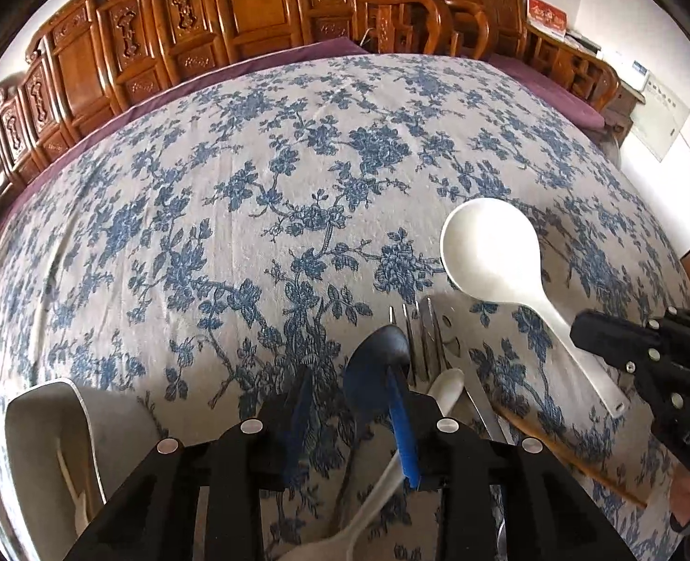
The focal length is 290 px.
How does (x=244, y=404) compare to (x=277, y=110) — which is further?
(x=277, y=110)

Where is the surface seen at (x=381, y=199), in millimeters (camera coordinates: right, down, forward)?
(25, -54, 186)

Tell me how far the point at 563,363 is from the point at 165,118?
0.495 meters

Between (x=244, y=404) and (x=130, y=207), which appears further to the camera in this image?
(x=130, y=207)

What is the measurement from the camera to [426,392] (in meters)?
0.126

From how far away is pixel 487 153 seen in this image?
0.219 meters

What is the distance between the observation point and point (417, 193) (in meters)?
0.189

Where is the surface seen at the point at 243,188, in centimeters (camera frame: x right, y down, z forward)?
(-7.6, -7.0, 19.8)

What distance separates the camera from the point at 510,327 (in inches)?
5.50

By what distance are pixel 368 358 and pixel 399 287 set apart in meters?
0.046

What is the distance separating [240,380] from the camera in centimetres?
13.0

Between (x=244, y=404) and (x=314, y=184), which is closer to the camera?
(x=244, y=404)

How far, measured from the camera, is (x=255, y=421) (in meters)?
0.077

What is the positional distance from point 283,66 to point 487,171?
35.2 cm

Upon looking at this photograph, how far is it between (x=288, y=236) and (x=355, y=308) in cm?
6.3

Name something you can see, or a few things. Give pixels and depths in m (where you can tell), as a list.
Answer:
- small white spoon (380,495): 0.100 m
- metal spoon (374,361): 0.124 m
- holder (49,431)

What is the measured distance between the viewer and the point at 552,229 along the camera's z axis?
17.5 centimetres

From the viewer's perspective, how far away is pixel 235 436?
69mm
